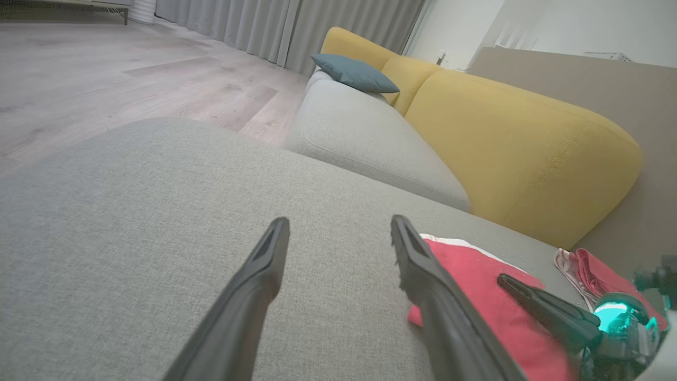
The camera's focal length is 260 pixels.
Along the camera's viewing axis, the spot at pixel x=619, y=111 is 766 mm out.
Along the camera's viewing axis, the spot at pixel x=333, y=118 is 780 mm out.
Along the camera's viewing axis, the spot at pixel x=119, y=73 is 1316 mm out.
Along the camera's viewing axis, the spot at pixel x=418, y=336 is 228 mm out.
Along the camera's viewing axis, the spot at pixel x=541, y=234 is 718 mm out.
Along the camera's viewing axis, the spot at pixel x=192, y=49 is 2333 mm out.
